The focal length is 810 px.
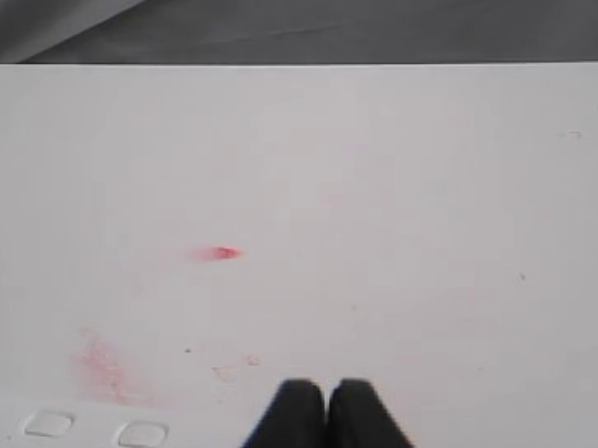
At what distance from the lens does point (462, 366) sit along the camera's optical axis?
1.207 feet

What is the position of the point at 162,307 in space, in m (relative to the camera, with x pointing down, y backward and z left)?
(0.045, -0.434, 0.073)

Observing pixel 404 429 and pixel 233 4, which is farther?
pixel 233 4

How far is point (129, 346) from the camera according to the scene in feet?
1.34

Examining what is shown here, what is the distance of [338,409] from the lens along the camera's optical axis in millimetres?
106

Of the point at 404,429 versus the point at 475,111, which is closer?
the point at 404,429

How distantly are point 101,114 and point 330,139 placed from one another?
8.04 inches

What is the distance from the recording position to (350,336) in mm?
395

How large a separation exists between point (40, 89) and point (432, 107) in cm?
35.3

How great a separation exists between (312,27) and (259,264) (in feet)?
2.82

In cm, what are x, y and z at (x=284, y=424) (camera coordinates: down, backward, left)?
(2.5, -10.0, 0.2)

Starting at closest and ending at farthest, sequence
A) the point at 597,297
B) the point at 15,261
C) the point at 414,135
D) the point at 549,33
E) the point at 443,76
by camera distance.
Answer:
the point at 597,297
the point at 15,261
the point at 414,135
the point at 443,76
the point at 549,33

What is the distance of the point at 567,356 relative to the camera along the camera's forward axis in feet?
1.20

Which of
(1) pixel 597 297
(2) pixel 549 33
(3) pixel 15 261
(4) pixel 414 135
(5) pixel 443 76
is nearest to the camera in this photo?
(1) pixel 597 297

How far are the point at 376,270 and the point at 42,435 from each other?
191mm

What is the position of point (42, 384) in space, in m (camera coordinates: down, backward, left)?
(0.077, -0.389, 0.123)

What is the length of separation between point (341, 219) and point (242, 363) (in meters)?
0.13

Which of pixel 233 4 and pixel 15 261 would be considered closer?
pixel 15 261

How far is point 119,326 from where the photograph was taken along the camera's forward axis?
42.3 centimetres

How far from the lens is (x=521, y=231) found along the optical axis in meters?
0.46

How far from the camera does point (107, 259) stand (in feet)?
1.57

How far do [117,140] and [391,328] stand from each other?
1.027 ft

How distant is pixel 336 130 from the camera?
0.59 meters
